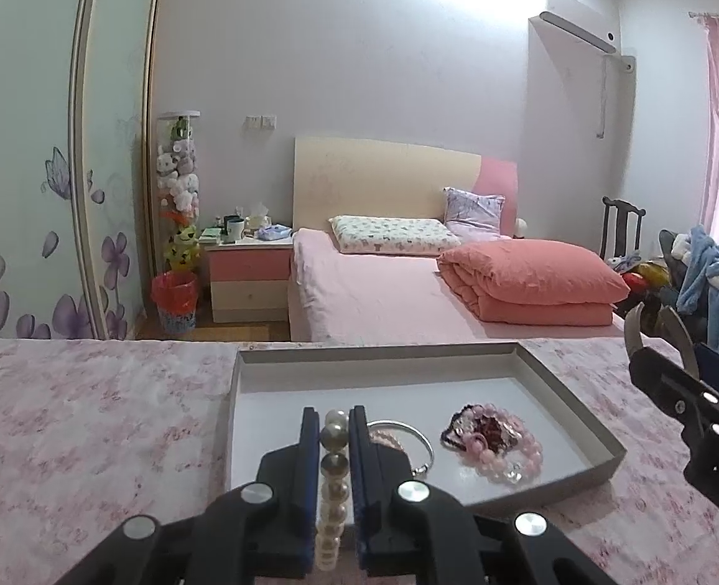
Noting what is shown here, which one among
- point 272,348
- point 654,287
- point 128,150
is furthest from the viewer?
point 654,287

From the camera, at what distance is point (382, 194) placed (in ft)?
7.365

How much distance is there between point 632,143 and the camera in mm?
2404

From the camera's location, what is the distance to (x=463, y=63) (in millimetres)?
2109

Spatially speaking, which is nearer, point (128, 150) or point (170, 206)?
point (128, 150)

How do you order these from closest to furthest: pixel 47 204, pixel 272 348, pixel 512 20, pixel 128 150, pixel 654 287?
pixel 272 348
pixel 47 204
pixel 128 150
pixel 654 287
pixel 512 20

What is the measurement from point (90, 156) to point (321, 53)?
1412mm

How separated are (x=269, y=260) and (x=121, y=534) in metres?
1.955

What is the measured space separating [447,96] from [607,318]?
1.642 metres

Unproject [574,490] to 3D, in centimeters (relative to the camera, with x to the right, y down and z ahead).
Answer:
(18.0, 15.6, 24.6)

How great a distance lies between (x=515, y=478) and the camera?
0.880ft

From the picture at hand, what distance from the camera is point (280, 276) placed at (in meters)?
1.993

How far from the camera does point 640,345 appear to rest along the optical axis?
14.0cm

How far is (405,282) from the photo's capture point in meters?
1.600

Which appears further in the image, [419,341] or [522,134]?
[522,134]

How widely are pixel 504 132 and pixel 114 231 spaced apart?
7.950 feet

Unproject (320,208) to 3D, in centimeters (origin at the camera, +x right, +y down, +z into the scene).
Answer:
(-22.2, -49.5, 219.4)

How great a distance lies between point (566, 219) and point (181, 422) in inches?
119.41

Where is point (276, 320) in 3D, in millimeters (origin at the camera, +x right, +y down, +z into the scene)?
(-458, 154, 2077)

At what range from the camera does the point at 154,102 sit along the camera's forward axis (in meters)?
1.812

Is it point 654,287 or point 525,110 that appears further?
point 525,110

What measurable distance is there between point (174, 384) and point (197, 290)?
5.614 ft

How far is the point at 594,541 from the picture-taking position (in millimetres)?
205
